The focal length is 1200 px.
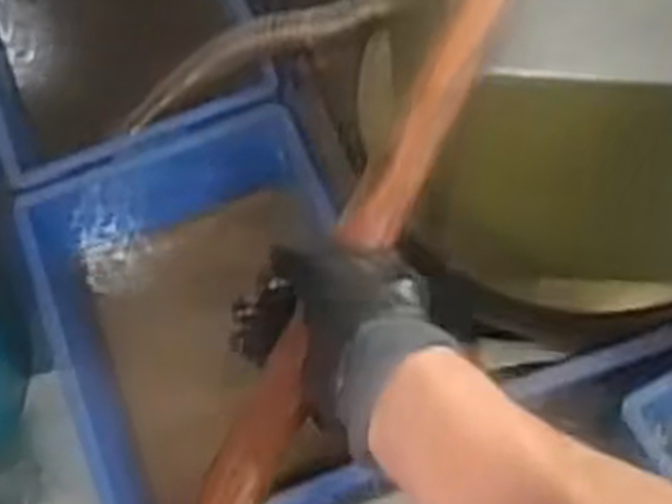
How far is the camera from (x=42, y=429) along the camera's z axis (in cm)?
151.2

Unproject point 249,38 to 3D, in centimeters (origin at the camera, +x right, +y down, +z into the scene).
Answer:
(-10.4, -25.8, 145.5)

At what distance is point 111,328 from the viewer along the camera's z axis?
1575 mm

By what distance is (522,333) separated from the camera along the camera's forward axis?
1.39m

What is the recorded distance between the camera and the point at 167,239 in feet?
5.17

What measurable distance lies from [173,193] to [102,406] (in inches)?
11.81

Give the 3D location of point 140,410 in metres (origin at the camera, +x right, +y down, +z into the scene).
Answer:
(-0.251, 0.205, 1.568)

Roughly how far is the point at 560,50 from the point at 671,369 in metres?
0.61

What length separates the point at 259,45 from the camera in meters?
1.45

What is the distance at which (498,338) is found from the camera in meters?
1.41

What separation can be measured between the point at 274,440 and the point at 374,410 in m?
0.07

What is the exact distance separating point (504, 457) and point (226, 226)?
1.12m

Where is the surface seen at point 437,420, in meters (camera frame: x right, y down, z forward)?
(0.045, 0.075, 0.536)

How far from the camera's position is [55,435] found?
1505 mm

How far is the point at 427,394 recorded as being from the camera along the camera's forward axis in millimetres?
548

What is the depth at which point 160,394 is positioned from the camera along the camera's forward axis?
1581mm
